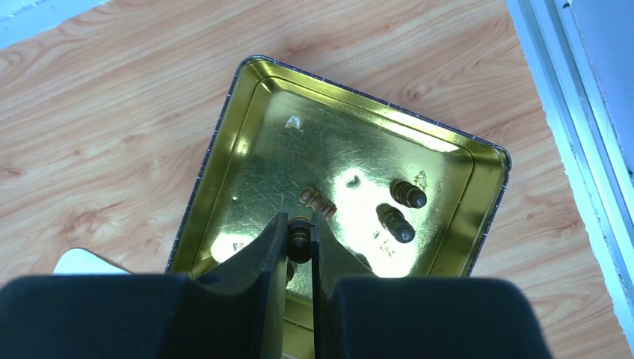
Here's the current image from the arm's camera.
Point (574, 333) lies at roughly 24.0 centimeters from the camera.
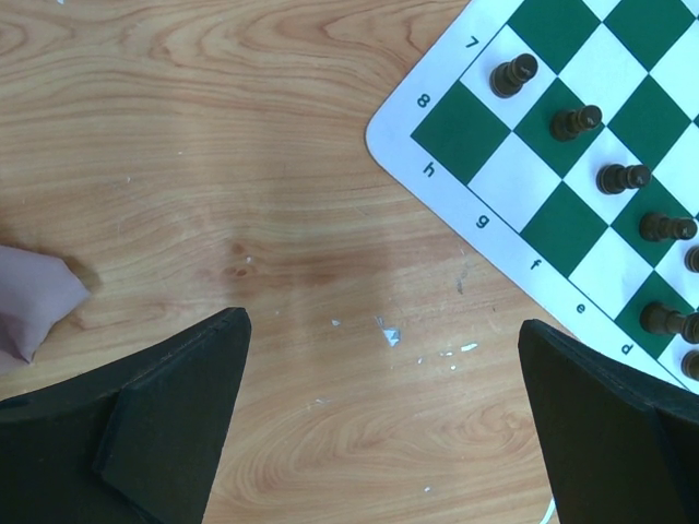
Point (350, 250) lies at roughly 23.2 centimeters from the camera.
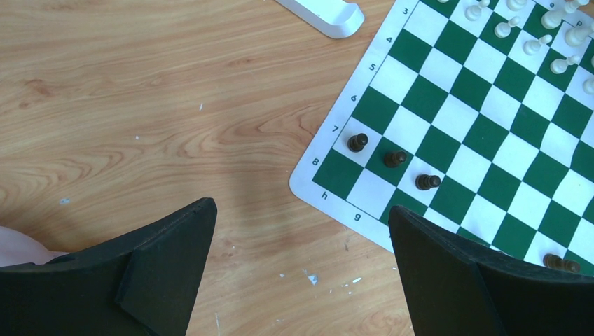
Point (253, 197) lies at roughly 28.3 centimeters from the camera.
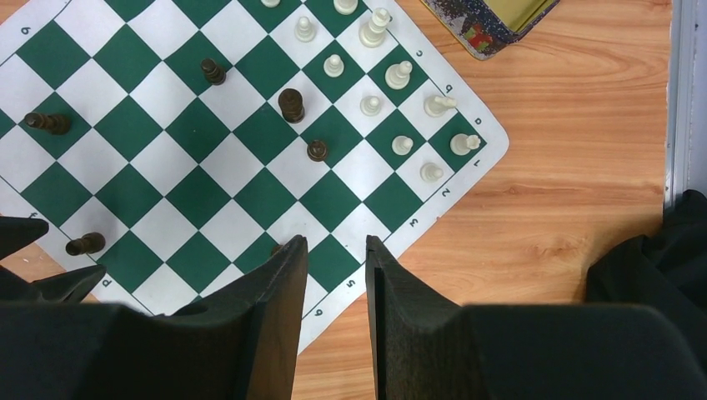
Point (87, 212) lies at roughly 27.7 centimeters from the camera.
